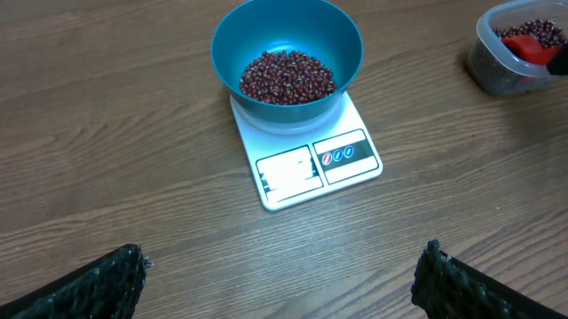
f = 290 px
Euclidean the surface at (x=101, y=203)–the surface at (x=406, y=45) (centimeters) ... 48.7
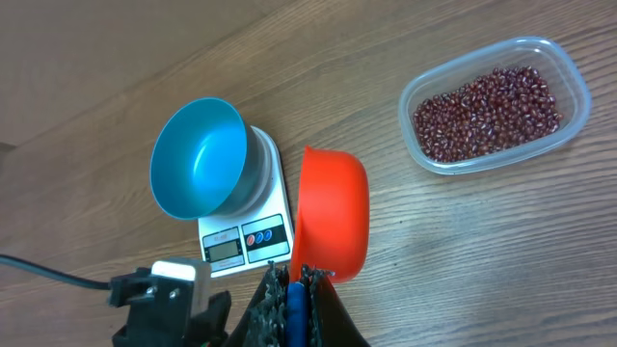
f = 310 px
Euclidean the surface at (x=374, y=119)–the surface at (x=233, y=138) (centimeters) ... 20.8
